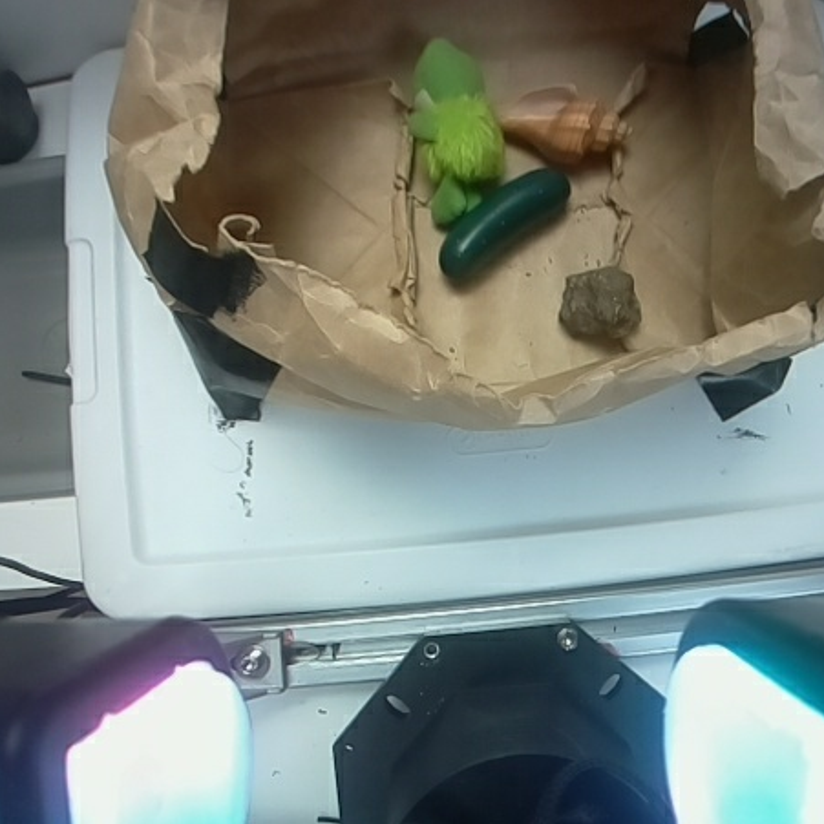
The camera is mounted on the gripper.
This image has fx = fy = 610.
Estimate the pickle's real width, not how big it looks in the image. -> About 2.3cm
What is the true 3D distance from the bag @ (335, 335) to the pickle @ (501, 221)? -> About 14.5cm
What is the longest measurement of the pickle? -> About 7.3cm
